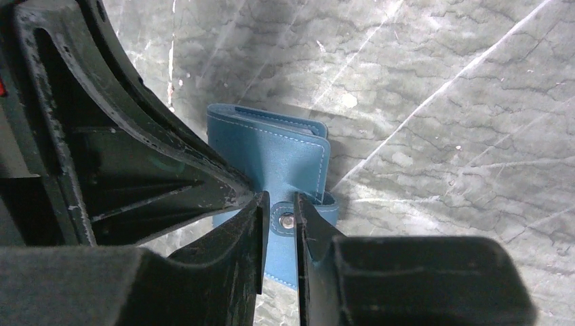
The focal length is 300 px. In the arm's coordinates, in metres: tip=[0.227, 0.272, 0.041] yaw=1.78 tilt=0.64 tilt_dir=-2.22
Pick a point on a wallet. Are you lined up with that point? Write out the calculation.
Wallet: pixel (270, 144)
Going straight down, the gripper lands at: (292, 187)
Gap right in the picture ≈ -0.012 m
Gap up in the picture ≈ 0.023 m
Picture right, in the arm's axes = (cos(yaw), sin(yaw)) = (cos(1.78), sin(1.78)) = (-0.208, 0.978)
Picture up, in the arm's axes = (-sin(yaw), cos(yaw)) = (-0.978, -0.208)
Move = gap right · picture right + gap up · picture up = -0.012 · (-0.208, 0.978) + 0.023 · (-0.978, -0.208) = (-0.020, -0.017) m
Target = tip + move = (0.227, 0.272) + (-0.020, -0.017) = (0.207, 0.255) m
Distance to move = √((-0.020)² + (-0.017)²) = 0.026 m
Lined up (within 0.02 m)? 0.026 ≥ 0.02, so no
